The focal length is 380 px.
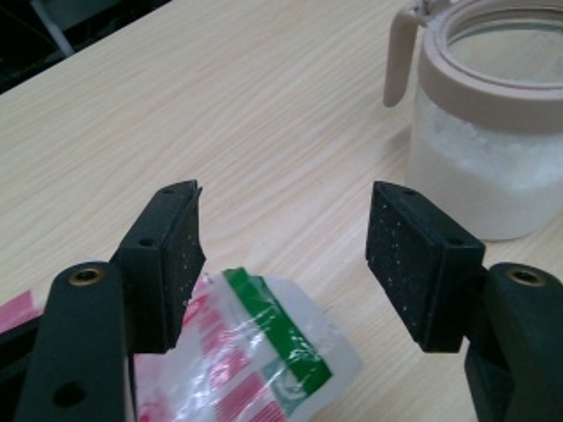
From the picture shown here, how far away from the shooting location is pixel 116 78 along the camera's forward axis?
1.235 feet

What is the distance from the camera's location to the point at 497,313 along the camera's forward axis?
0.215ft

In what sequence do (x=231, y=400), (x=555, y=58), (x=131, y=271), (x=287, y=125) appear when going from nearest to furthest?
(x=131, y=271) → (x=231, y=400) → (x=555, y=58) → (x=287, y=125)

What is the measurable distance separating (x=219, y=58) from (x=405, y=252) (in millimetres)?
328

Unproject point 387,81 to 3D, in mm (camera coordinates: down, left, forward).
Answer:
(-77, -63, 231)

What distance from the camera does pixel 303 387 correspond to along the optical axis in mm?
132

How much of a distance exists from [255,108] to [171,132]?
7.1 cm

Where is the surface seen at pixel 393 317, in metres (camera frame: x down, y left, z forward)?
(0.052, -0.054, 0.189)

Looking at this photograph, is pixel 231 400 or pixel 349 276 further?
pixel 349 276

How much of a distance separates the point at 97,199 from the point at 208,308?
158mm

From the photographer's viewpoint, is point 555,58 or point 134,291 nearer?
point 134,291

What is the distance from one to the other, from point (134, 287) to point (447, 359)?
0.499 feet

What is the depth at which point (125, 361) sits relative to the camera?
54 mm

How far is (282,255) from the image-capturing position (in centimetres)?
22.0

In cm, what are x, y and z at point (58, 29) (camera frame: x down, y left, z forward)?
(-68.9, 84.2, 138.8)

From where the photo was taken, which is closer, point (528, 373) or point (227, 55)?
point (528, 373)

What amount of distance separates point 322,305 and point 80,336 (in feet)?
0.506

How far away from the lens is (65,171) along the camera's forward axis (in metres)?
0.301

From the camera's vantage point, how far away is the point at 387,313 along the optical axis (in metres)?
0.191

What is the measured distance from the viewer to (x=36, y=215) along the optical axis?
0.903ft

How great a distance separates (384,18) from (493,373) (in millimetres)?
356

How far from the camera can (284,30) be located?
37.1 cm

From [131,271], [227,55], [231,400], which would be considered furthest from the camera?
[227,55]
